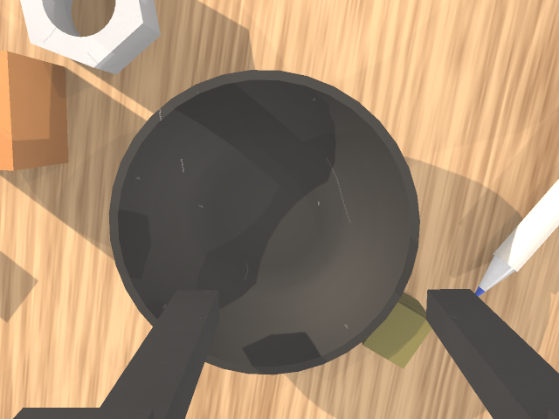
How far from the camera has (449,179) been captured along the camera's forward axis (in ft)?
0.584

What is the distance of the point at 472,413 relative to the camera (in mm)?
194

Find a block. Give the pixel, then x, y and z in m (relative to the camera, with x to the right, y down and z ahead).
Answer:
(400, 332), at (0.042, 0.043, 0.165)

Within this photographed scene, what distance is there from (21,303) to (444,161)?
0.178 m

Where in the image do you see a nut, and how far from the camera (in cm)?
(100, 47), 15.4 cm

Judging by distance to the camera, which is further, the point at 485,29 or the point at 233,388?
the point at 233,388

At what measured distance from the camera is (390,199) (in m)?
0.160

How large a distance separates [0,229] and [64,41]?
82mm

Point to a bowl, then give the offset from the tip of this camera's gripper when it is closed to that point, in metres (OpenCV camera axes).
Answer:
[267, 217], offset (-0.019, -0.028, 0.023)

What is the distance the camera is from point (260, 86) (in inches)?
5.94

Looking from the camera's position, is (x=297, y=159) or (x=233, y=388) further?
(x=233, y=388)

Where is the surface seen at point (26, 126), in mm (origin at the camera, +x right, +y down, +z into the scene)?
(-82, -27, 152)

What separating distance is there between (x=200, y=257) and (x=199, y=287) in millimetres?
11

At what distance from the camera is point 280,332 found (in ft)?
0.569

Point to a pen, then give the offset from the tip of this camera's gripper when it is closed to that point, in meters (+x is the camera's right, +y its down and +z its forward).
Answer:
(523, 240), offset (0.075, -0.020, 0.016)

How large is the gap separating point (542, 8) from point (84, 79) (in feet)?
0.554

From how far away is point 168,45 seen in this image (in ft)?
0.568

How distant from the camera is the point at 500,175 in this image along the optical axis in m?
0.177

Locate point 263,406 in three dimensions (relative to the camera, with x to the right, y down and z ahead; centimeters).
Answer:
(-0.7, 8.2, 19.6)

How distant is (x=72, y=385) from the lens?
19.8 cm
